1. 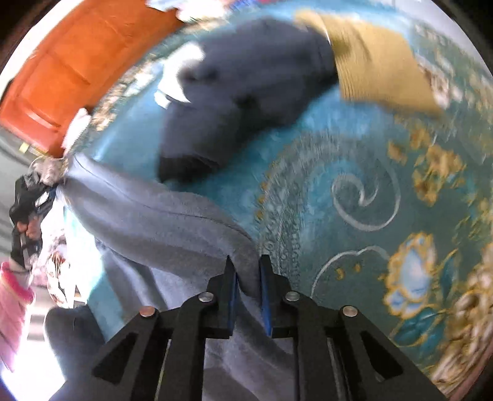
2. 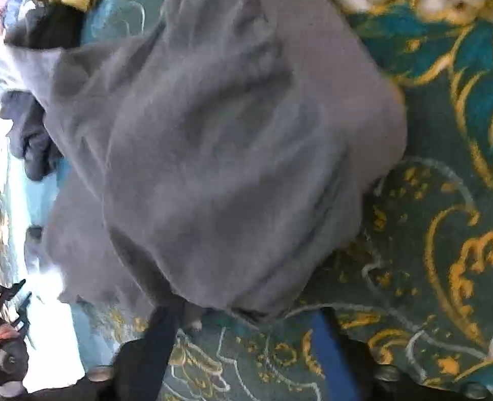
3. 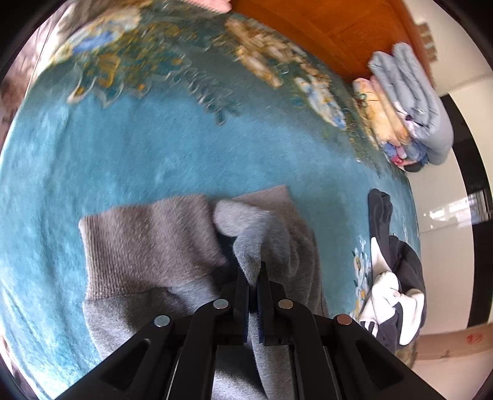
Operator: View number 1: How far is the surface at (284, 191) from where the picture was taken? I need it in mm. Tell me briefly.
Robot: Its depth is about 193 mm.
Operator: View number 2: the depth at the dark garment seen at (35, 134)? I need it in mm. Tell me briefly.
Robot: Its depth is about 336 mm.
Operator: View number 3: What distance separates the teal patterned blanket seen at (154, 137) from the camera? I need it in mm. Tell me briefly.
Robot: I'd say 144 mm.
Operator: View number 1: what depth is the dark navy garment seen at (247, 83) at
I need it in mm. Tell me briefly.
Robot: Around 175 mm.
